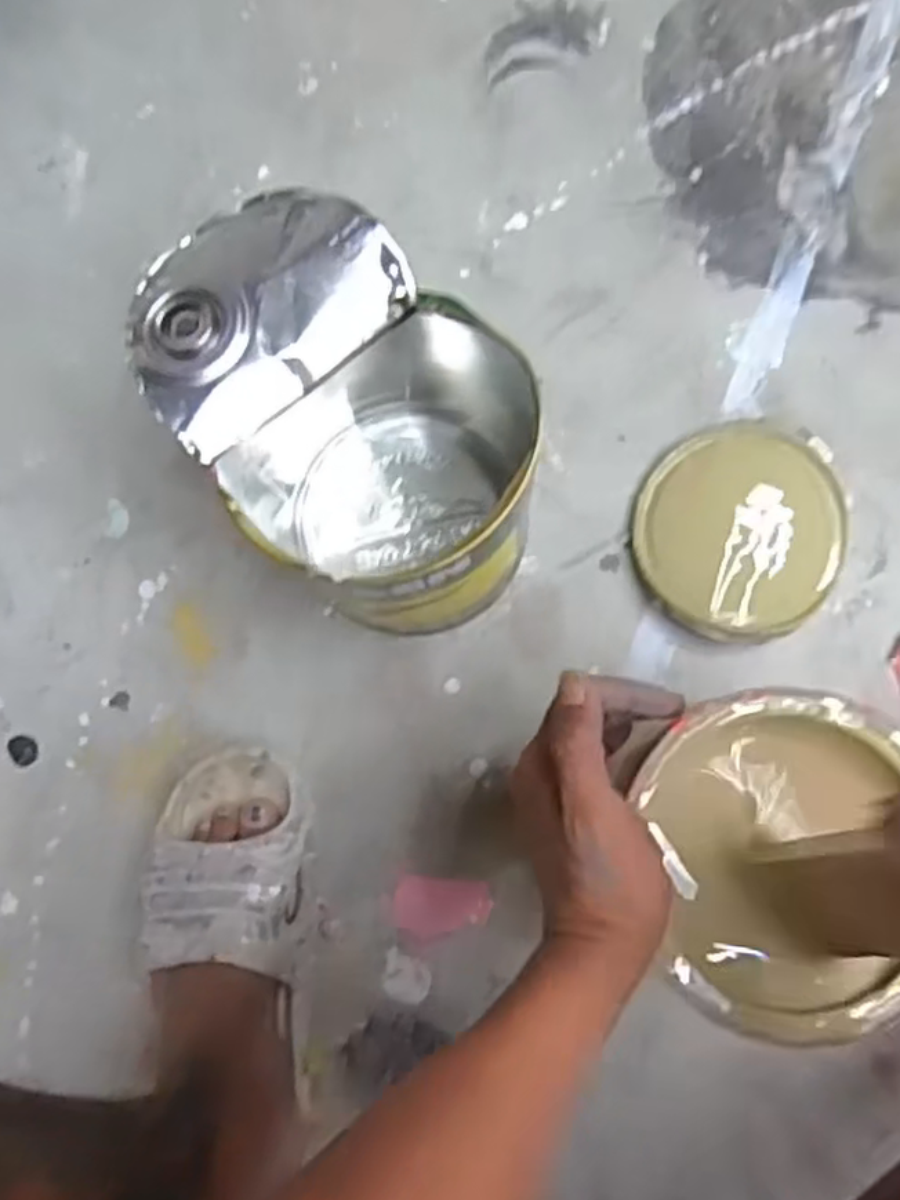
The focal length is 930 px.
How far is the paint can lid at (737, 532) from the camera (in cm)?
66.1
